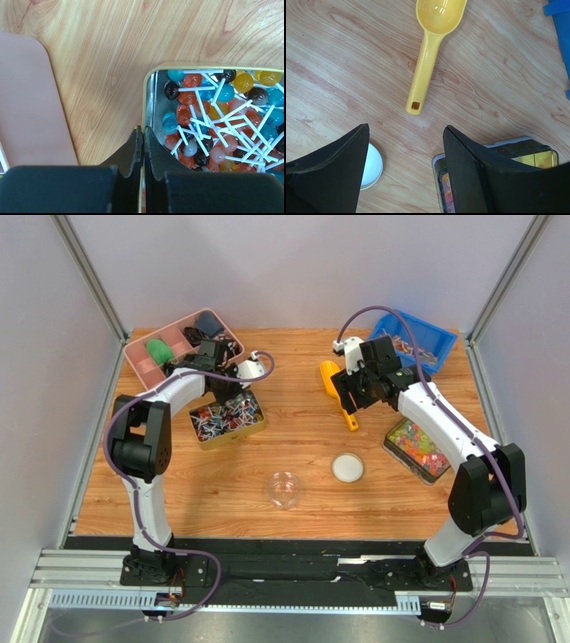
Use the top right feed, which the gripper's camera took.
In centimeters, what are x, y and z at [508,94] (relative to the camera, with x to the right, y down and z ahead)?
(12.4, -1.8, 31.9)

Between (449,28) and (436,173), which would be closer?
(449,28)

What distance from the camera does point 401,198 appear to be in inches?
12.64

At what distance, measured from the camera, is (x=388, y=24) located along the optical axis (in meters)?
0.267

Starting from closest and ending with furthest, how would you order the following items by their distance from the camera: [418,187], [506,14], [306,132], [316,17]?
[316,17]
[306,132]
[506,14]
[418,187]

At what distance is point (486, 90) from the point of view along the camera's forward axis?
1.021ft

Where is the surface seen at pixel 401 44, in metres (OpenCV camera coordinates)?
(-0.038, -0.088, 0.276)

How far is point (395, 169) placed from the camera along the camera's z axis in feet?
1.017

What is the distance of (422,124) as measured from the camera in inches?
11.94

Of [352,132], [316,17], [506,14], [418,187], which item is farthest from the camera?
[418,187]

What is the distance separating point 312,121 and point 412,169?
0.564 feet

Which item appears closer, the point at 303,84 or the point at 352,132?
the point at 352,132

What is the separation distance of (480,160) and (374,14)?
25.3 centimetres

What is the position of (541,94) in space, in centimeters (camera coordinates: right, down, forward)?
(17.9, -1.9, 32.9)

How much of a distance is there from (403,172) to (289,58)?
0.792 ft

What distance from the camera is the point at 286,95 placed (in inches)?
10.19

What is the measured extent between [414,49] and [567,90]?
0.254 m

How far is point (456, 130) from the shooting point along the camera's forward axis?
0.129 meters

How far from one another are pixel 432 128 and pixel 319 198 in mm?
249

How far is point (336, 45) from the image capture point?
26.0 cm

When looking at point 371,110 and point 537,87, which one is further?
point 537,87

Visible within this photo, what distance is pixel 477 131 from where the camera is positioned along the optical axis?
1.055ft

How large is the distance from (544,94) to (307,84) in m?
0.364
